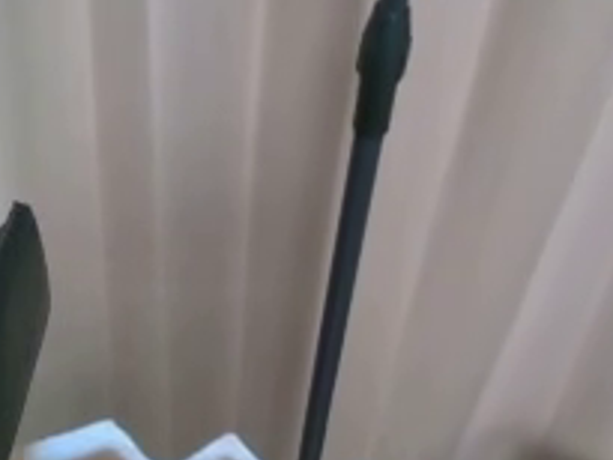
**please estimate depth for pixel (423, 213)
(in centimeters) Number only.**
104.0

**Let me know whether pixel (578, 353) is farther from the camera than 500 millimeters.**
Yep

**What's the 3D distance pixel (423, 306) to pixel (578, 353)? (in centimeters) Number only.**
18.7

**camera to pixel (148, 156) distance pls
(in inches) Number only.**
37.8

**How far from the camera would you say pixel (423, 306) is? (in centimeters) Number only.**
112.7

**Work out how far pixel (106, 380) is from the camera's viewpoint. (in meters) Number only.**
1.266

